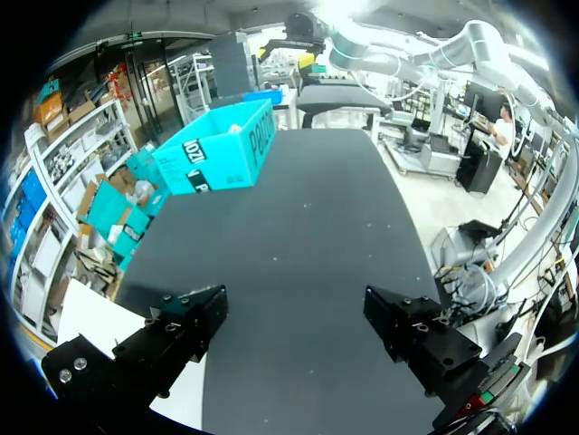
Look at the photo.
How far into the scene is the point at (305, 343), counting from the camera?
0.23 m
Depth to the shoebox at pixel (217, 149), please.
0.40 m
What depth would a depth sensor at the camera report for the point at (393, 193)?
0.43 m
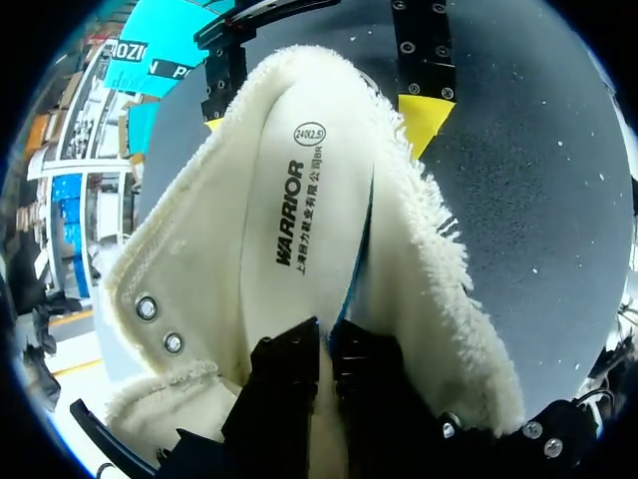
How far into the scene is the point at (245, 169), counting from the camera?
0.09 m
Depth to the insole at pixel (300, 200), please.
0.09 m
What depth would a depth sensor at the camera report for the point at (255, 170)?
0.10 m
